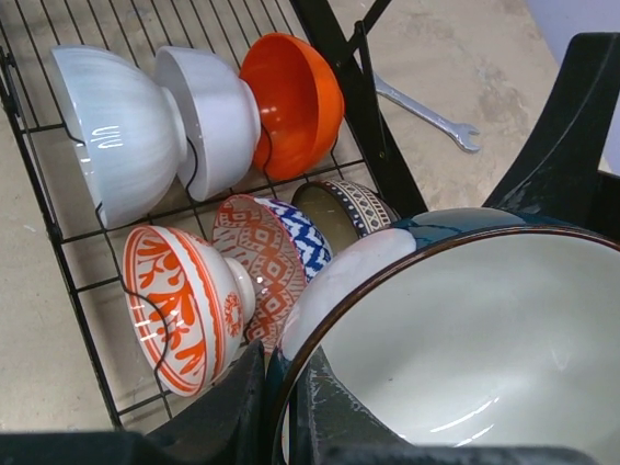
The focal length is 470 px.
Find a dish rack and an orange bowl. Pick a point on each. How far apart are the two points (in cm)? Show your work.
Dish rack: pixel (21, 26), depth ≈ 38.7 cm
Orange bowl: pixel (288, 76), depth ≈ 37.4 cm
Gap across the image ≈ 22.8 cm
Depth gap = 38.7 - 37.4 = 1.3 cm
Total distance = √(gap across the image² + depth gap²) = √(22.8² + 1.3²) = 22.8 cm
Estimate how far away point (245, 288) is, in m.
0.312
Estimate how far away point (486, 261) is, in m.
0.121
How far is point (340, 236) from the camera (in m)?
0.316
